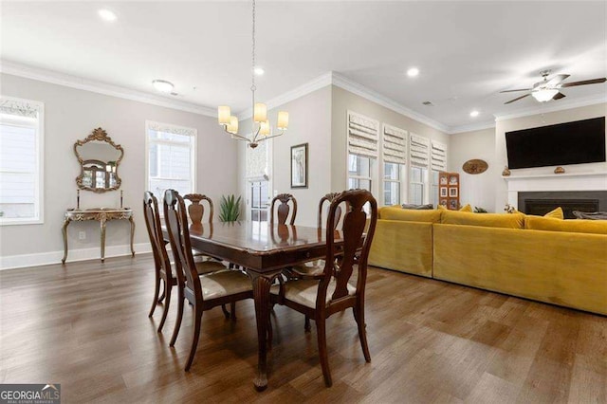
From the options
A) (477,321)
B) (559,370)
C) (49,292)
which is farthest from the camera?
(49,292)

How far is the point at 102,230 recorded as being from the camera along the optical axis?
446cm

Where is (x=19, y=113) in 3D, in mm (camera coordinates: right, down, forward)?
(-4210, -1314, 4160)

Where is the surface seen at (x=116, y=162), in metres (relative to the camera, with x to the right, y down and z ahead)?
(-3.26, -0.69, 4.89)

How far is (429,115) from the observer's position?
6641 millimetres

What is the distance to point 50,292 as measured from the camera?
3018 millimetres

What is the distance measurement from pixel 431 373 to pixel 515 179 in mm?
6273

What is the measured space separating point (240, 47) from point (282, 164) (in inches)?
84.3

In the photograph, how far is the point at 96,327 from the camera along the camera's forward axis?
2230 mm

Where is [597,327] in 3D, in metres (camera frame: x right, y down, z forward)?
(2.35, 1.00, 2.24)

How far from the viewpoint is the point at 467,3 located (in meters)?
2.83

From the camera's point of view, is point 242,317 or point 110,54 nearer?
point 242,317

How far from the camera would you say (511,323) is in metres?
2.31

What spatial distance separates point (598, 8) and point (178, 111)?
6.16m

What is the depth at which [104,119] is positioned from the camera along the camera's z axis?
4.79 meters

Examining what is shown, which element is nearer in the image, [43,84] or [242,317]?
[242,317]

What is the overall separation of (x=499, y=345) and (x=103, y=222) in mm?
5246

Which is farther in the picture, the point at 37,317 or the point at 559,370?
the point at 37,317

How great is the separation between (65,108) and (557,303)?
22.5 ft

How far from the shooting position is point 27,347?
1922 millimetres

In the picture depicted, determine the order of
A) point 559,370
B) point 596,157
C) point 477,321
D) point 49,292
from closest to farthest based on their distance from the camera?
point 559,370
point 477,321
point 49,292
point 596,157

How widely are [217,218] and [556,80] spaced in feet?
21.0

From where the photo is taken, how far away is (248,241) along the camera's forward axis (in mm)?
1934
